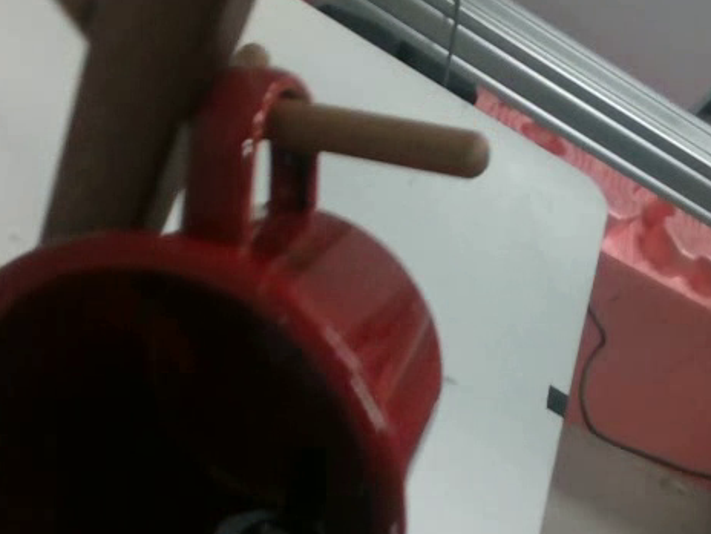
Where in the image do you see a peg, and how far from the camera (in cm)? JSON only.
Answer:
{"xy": [376, 138], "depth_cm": 17.3}

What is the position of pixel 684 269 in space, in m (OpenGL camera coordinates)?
(0.386, -0.003, -1.087)

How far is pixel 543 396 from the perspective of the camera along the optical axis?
55.6 cm

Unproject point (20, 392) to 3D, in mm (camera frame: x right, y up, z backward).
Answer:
(-74, -28, -206)

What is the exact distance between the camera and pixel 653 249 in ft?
3.578

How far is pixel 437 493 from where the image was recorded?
1.594ft

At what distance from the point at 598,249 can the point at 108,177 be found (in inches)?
19.86

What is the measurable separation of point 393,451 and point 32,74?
17.51 inches

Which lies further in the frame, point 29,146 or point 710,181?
point 710,181

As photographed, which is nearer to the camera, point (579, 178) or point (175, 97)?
point (175, 97)

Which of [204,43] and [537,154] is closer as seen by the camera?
[204,43]

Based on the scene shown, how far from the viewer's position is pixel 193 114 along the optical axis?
19.0cm

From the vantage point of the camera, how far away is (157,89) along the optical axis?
18.4cm

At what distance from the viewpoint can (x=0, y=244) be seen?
1.532 feet

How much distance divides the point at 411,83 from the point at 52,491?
0.504 m

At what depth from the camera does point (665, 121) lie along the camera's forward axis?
91.9 cm

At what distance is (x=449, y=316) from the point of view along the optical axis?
560 mm

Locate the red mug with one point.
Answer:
(347, 316)

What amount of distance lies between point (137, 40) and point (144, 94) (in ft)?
0.039
